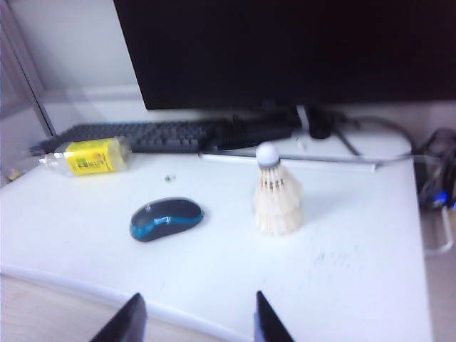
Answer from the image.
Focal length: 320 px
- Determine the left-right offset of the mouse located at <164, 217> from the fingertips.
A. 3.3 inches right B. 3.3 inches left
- B.
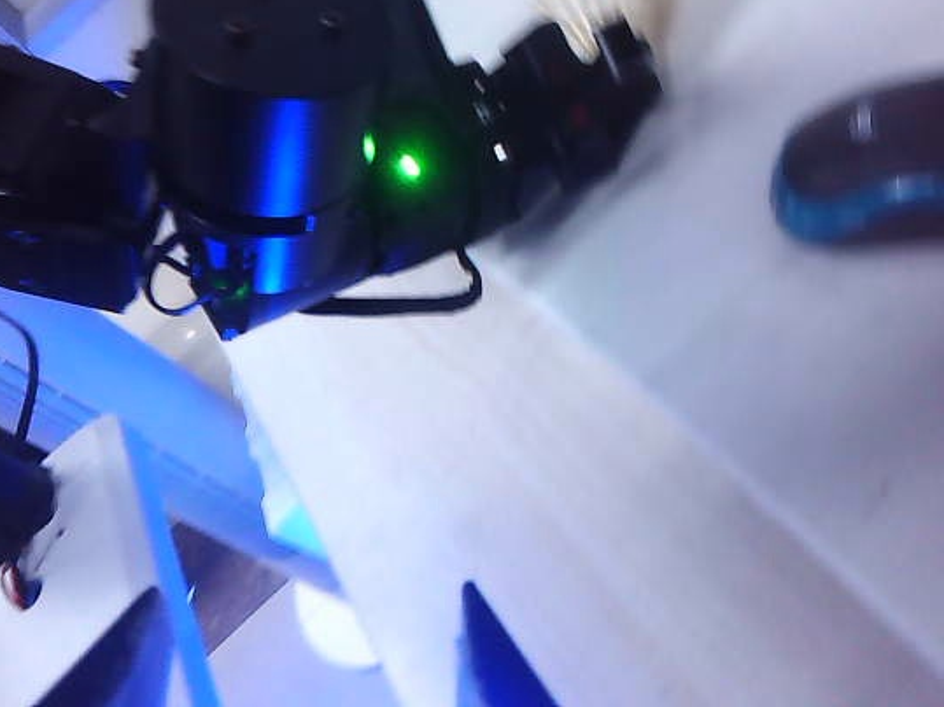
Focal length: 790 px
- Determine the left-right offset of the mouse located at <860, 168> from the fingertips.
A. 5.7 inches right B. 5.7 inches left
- A.
